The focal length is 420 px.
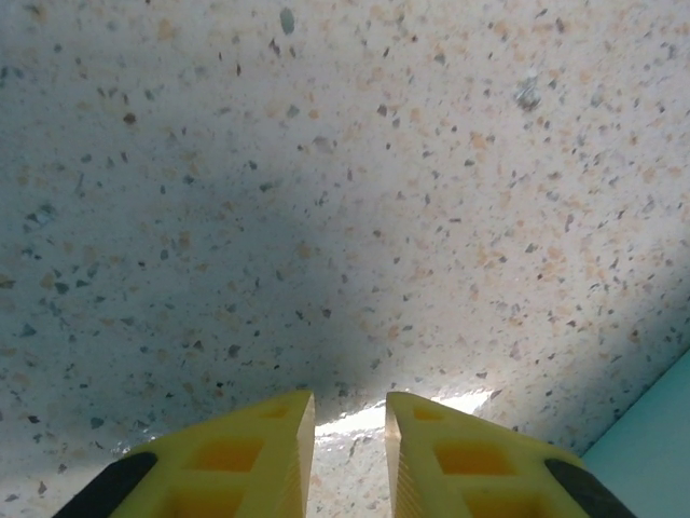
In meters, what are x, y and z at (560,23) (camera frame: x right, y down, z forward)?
(0.056, -0.062, 0.109)

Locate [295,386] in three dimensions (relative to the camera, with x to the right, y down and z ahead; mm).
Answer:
(-12, 32, 106)

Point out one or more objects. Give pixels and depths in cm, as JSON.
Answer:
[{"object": "speckled beige tabletop", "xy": [322, 161], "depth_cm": 10.0}]

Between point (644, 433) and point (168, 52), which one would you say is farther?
point (644, 433)

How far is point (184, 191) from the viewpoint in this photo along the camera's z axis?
0.10m

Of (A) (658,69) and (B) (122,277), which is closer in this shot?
(B) (122,277)

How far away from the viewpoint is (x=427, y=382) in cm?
11.3

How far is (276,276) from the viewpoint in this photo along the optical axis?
0.10m

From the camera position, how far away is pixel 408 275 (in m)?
0.11

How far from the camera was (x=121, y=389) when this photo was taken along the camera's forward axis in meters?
0.10

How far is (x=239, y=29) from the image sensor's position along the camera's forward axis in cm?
9.3

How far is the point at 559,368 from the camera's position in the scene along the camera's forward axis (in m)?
0.12

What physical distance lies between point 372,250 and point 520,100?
0.06m

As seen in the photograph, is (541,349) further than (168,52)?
Yes

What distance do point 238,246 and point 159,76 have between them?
41mm

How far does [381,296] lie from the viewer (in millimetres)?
108

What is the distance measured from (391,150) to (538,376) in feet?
0.25
